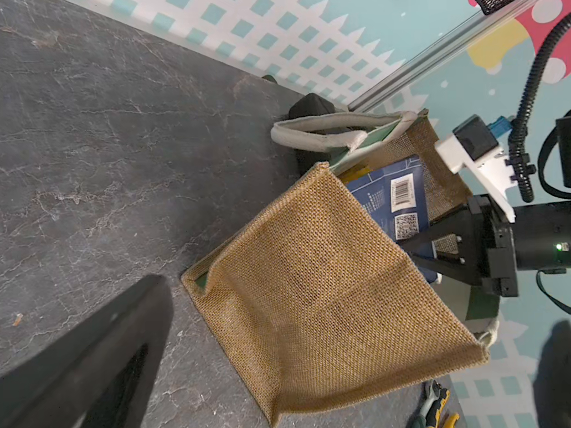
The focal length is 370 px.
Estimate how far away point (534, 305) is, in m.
0.706
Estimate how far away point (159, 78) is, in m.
0.494
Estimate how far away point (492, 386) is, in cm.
74.0
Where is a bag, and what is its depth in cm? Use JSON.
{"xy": [333, 328], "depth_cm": 29.7}
